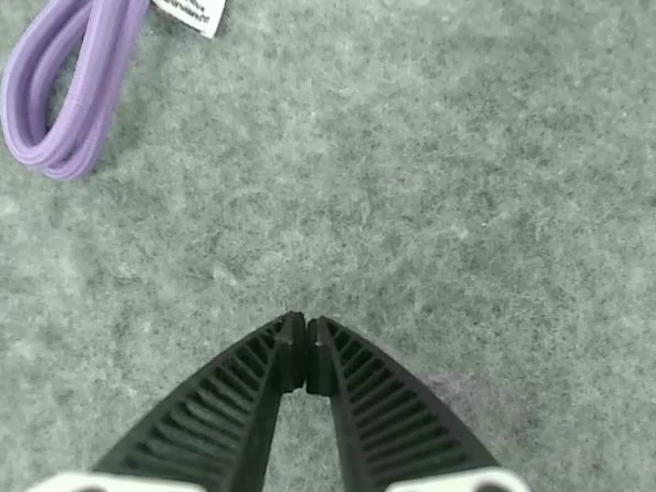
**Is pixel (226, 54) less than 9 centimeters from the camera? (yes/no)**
no

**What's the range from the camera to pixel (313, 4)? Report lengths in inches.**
It's about 5.7 inches away.

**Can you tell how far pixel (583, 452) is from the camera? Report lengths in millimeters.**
The depth is 131 millimeters.

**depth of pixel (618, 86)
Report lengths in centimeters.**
Roughly 14.4 centimeters.

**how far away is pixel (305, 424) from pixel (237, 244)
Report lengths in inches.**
Approximately 2.0 inches.

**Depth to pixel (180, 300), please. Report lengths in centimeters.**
The camera is 13.4 centimeters from pixel (180, 300).

